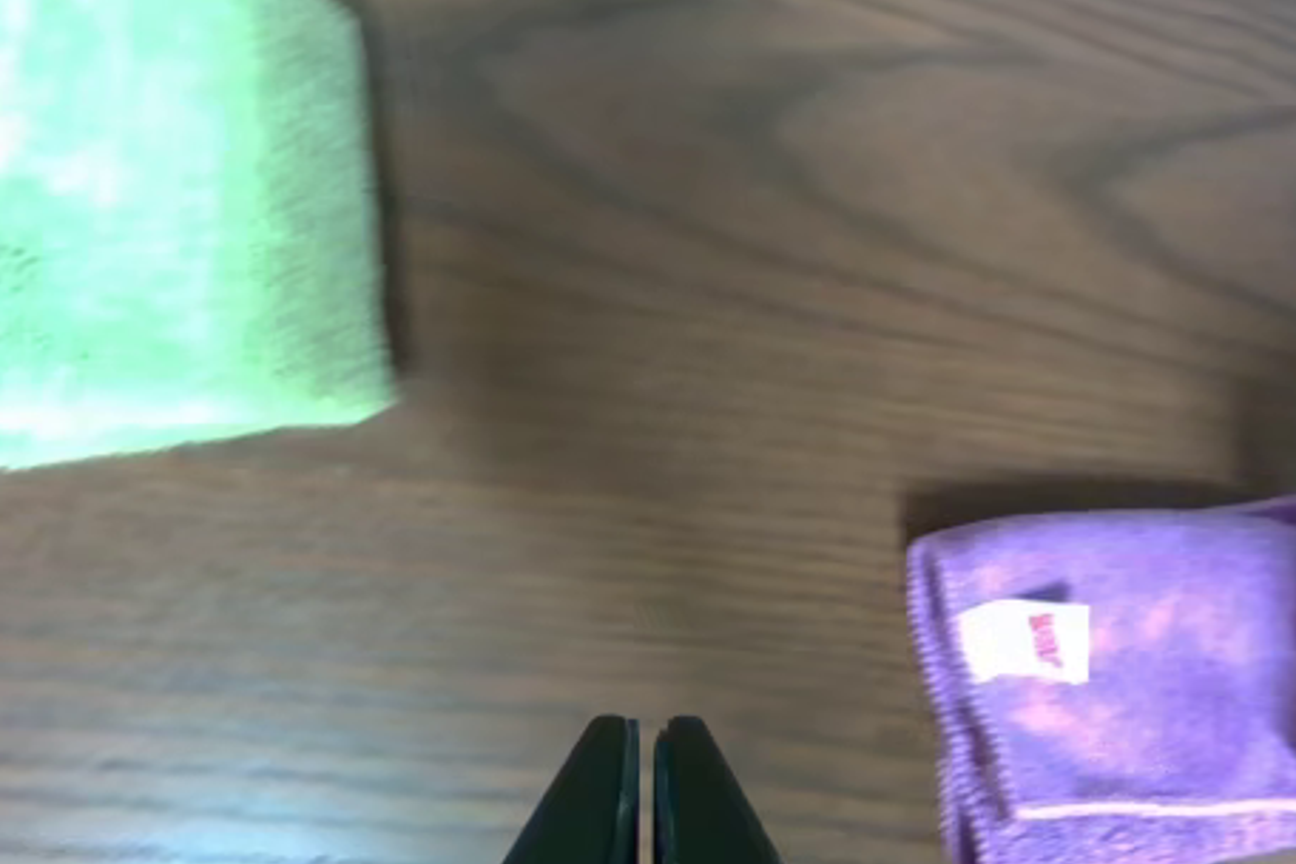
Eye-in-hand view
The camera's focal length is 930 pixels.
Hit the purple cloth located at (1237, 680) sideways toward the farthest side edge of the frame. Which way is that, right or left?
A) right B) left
B) left
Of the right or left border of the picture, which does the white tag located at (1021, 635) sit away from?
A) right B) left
B) left
